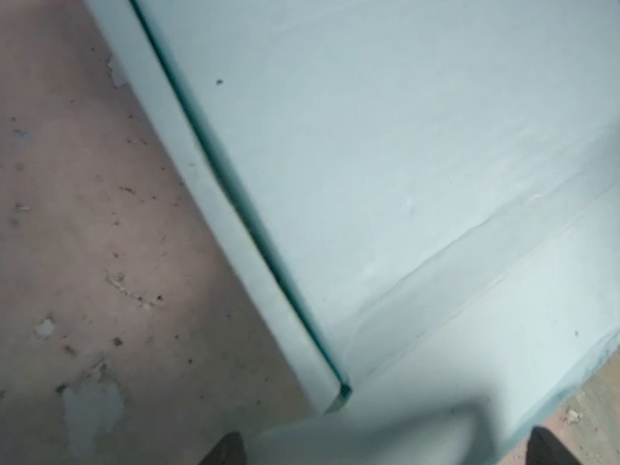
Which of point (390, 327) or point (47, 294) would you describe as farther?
point (47, 294)

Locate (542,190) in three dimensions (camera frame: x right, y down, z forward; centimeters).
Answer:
(6.8, -1.1, 10.4)

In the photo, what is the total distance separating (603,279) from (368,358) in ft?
0.251

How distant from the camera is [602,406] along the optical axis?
144 millimetres

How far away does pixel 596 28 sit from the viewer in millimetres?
115

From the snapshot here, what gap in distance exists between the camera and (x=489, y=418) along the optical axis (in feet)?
0.316

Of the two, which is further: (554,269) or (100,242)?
(100,242)

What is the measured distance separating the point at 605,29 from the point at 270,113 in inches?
4.59

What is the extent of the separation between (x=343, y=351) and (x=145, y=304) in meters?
0.065

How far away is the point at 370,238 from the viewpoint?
9.4 centimetres

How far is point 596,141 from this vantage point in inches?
4.29

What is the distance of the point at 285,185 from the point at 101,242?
6.4cm

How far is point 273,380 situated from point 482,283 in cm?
7.0

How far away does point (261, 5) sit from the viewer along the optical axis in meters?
0.098

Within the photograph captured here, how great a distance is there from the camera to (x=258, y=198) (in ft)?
0.301

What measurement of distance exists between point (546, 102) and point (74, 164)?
0.461 feet

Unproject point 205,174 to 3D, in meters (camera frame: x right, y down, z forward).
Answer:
(-0.021, -0.012, 0.090)

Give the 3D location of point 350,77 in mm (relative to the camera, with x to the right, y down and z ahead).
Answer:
(11, -37, 99)

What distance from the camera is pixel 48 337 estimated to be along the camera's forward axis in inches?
4.81

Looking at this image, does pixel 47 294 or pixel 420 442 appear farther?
pixel 47 294

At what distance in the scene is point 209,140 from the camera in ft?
0.303
